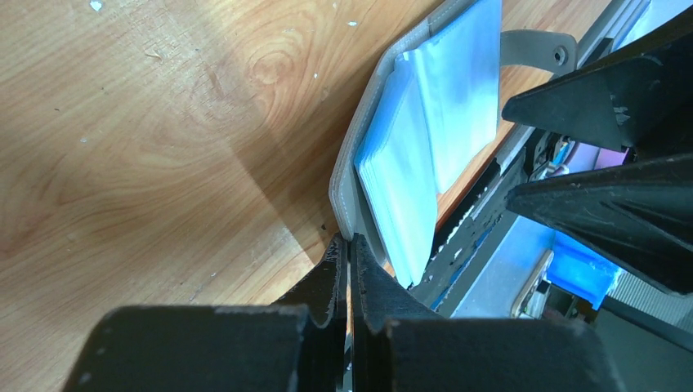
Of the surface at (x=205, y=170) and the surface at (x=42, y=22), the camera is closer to the surface at (x=42, y=22).
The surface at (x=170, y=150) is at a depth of 102 millimetres.
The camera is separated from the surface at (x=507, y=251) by 451 millimetres.
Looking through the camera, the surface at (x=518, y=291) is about 627 millimetres away.
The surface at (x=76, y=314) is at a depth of 100 millimetres.
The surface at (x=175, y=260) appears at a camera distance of 116 millimetres.
